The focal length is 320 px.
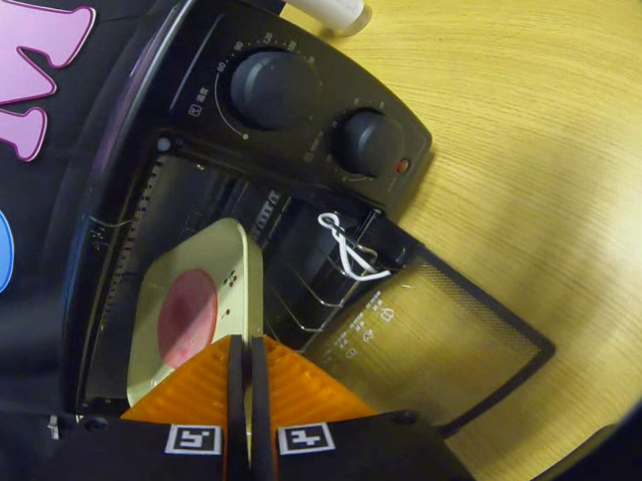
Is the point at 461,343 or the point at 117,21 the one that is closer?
the point at 461,343

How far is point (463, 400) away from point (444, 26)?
0.344 metres

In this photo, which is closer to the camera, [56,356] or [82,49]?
[82,49]

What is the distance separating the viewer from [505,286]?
0.179m

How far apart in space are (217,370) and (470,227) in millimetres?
180

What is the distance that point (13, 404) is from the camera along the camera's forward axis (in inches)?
21.02

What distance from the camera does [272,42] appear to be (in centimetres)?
10.9

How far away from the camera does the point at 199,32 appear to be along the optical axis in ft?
0.297

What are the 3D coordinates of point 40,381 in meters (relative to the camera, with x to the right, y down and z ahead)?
(-0.766, 0.522, 0.596)

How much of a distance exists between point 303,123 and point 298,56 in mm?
36

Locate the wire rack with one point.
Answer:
(315,276)

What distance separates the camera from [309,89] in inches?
4.65

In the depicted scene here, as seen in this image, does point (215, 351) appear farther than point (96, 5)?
No

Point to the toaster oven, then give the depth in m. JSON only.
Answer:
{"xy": [235, 167], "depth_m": 0.132}

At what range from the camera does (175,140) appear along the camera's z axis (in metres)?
0.109

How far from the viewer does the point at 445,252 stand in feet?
0.709

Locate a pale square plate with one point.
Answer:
(235, 254)

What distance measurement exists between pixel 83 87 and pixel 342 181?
1.939 ft

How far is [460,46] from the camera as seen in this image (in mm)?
214

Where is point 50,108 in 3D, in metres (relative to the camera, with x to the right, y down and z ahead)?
(-0.498, -0.282, 0.404)

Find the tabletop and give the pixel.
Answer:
(543, 137)
